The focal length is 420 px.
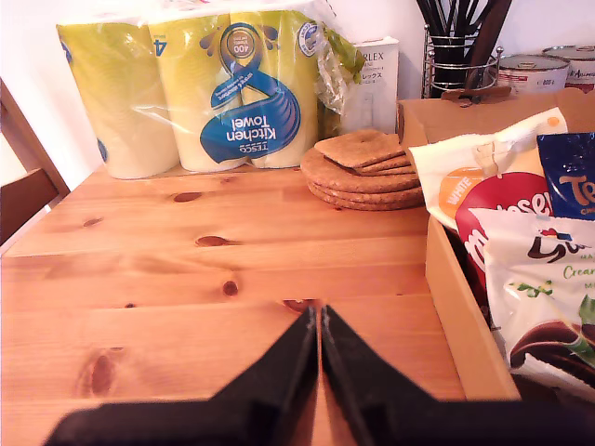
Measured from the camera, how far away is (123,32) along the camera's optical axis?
20.57 inches

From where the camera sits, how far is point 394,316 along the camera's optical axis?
0.36 meters

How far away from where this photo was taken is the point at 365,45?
62.2 cm

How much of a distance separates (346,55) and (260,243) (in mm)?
292

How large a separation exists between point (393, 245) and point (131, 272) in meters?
0.29

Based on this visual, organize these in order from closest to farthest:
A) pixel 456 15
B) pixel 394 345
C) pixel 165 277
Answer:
pixel 394 345
pixel 165 277
pixel 456 15

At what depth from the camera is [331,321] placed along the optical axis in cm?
11.9

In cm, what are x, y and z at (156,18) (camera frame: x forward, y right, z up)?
(52.0, -18.1, 25.8)

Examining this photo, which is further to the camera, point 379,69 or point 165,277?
point 379,69

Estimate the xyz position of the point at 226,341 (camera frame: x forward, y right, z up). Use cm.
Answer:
(34.8, -6.4, -9.4)

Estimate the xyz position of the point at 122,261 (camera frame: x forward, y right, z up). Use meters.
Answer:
(0.481, -0.207, -0.038)

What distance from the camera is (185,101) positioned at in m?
0.57

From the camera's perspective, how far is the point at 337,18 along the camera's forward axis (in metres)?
0.63

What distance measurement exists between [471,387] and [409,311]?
104 mm

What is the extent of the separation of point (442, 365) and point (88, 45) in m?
0.54

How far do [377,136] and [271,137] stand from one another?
0.15 metres

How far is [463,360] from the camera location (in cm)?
27.7

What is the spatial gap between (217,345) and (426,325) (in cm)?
17.1

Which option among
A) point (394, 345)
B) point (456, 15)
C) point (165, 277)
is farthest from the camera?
point (456, 15)

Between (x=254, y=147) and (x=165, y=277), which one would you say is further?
(x=254, y=147)

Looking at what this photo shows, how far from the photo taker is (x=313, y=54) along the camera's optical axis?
1.807 ft

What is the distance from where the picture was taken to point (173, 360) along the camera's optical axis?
0.33m

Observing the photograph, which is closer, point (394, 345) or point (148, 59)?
point (394, 345)
